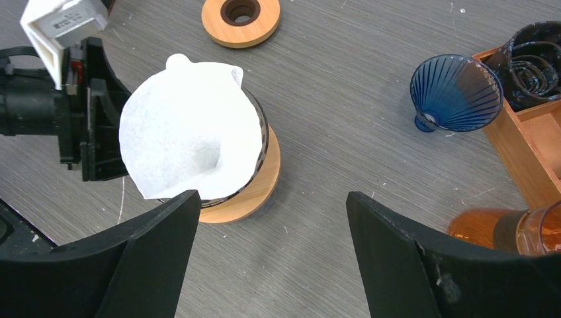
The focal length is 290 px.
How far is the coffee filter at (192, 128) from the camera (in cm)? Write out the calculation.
Real size ≈ 10.4 cm
Opposite edges: (120, 123), (263, 133)
Apparent size = √((263 − 120)² + (133 − 123)²) = 143 px
Distance = focal length × real size ÷ apparent size = 290 × 10.4 ÷ 143 = 21.1 cm
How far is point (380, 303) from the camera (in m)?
0.103
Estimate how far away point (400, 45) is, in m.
0.421
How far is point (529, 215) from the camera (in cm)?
23.6
